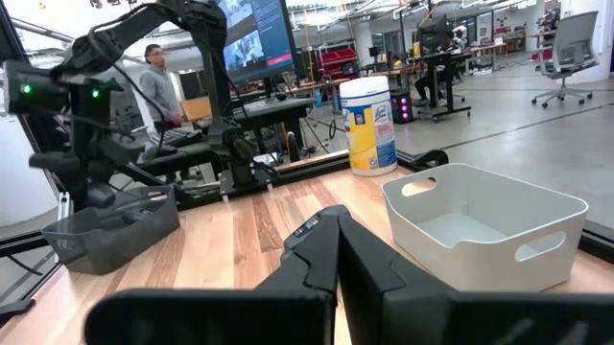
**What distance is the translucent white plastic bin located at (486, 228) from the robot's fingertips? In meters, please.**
0.399

